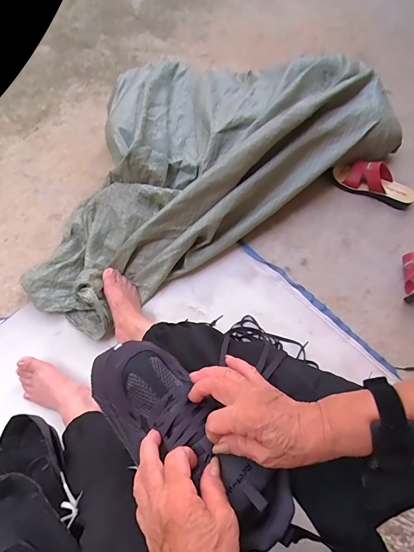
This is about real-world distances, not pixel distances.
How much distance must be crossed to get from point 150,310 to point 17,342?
11.51 inches

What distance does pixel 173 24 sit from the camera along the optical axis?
1.45m

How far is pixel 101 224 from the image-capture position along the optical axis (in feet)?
2.63

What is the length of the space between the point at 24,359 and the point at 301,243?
714 mm

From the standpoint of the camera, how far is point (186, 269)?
0.83 m

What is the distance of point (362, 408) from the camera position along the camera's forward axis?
293 millimetres

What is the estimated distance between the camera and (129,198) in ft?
2.58

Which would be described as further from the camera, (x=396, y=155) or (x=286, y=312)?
(x=396, y=155)

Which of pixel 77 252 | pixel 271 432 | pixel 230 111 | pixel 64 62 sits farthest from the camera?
pixel 64 62

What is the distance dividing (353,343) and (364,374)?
0.08 meters

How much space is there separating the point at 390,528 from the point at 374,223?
2.703ft

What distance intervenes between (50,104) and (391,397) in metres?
1.29

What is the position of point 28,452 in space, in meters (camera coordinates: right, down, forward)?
(-0.279, 0.277, 0.540)

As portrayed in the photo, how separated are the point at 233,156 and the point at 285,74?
42.4cm

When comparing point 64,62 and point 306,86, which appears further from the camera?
point 64,62

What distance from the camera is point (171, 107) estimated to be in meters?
0.92

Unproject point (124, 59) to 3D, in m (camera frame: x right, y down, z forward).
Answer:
(-0.326, -0.854, 1.360)

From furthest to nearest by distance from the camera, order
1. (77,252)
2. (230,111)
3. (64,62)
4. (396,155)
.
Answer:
(64,62), (396,155), (230,111), (77,252)

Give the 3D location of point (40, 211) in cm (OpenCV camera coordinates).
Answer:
(-45.5, -17.6, 94.2)

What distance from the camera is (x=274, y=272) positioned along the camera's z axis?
86.9 centimetres

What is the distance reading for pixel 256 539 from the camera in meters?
0.34

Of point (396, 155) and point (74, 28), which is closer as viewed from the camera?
point (396, 155)

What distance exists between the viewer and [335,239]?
955 mm
